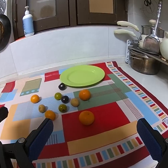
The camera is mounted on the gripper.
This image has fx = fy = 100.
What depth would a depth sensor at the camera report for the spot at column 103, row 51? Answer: 59 centimetres.
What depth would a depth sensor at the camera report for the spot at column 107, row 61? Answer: 61 centimetres.
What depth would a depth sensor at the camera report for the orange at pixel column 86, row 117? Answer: 25 centimetres.
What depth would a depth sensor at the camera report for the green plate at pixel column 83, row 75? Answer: 51 centimetres.
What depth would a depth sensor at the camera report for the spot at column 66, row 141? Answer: 22 centimetres.
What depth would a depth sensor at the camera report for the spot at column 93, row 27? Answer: 50 centimetres.
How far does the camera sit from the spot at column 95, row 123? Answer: 26 centimetres.
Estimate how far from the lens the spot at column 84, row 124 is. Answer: 25 centimetres.
